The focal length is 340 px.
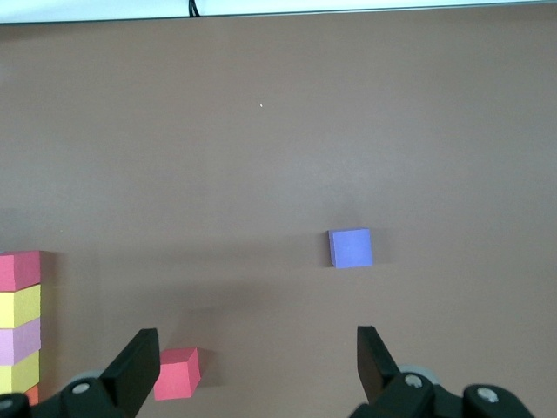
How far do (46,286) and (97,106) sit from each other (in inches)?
13.44

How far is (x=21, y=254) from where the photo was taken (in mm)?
566

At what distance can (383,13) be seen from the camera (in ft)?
1.96

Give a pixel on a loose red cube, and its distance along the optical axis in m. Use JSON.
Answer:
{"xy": [177, 373], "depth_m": 0.548}

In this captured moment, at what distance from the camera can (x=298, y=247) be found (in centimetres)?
60.5

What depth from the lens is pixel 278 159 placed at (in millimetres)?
604

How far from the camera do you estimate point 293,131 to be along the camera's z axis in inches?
23.73

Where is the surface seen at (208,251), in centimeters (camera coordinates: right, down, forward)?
(-13.0, 7.3, 60.7)

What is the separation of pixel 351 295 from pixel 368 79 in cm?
38.8

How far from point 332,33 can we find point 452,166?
0.32 m

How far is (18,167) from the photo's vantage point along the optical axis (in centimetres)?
61.1

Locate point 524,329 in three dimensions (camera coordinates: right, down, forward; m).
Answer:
(0.438, 0.214, 0.599)

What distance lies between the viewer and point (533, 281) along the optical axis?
598 millimetres

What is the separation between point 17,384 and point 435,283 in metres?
0.74

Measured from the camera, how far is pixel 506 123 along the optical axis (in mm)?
596
